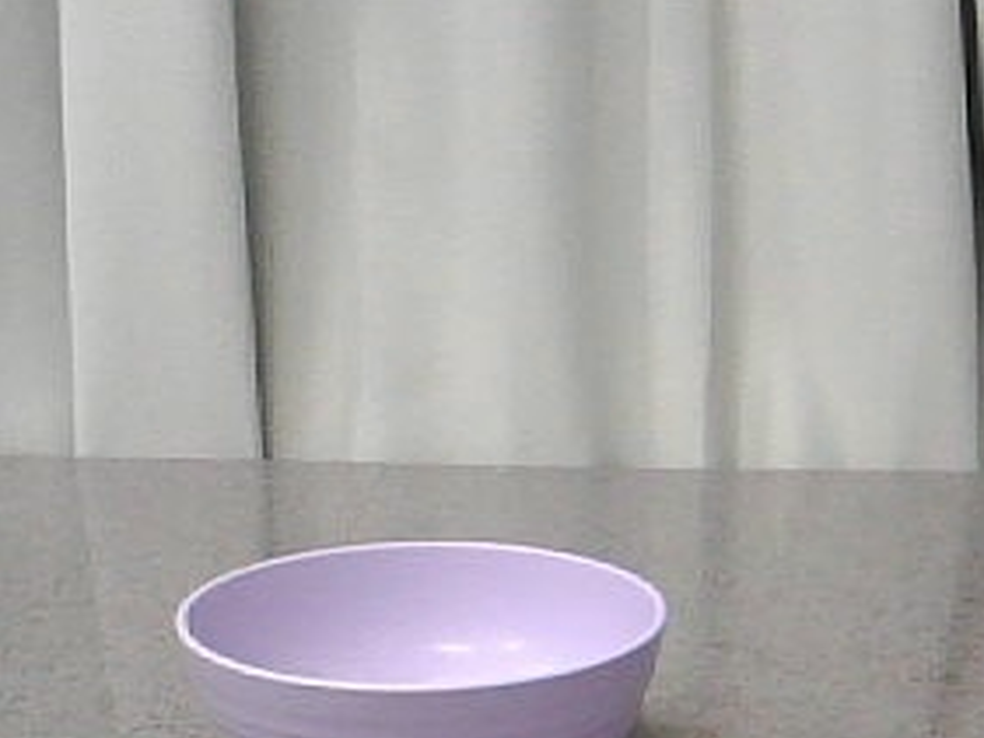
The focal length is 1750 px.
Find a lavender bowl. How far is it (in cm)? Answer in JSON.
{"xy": [428, 655], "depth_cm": 54.7}
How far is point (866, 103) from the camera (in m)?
0.893
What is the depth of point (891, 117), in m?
0.893
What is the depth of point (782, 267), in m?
0.927
